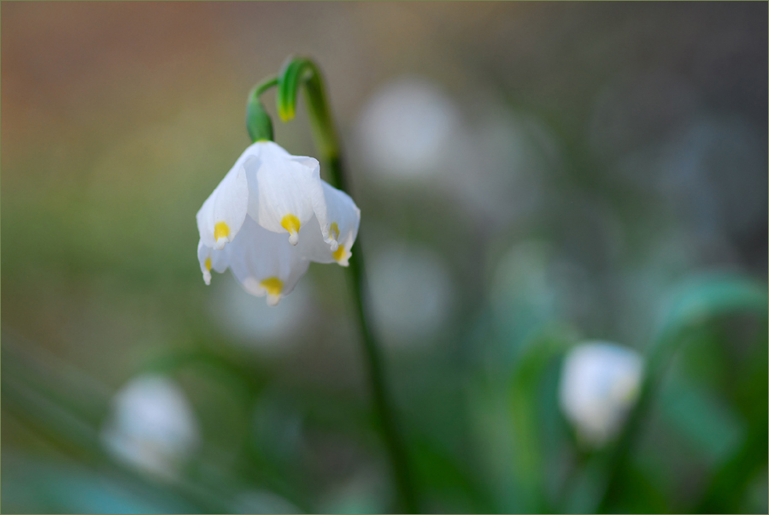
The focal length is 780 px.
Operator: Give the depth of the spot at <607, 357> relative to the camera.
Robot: ~15.2cm.
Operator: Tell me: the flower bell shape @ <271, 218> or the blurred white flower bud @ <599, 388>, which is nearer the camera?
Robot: The flower bell shape.
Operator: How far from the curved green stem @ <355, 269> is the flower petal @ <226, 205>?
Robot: ~2.3cm.
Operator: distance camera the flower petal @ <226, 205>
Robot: ~10.3cm.
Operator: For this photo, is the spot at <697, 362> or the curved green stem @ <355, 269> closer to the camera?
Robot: The curved green stem @ <355, 269>.
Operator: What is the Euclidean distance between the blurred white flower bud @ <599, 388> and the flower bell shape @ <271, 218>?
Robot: ~7.9cm.
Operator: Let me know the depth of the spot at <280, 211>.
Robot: ~10.3cm.
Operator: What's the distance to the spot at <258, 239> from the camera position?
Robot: ~11.0cm.
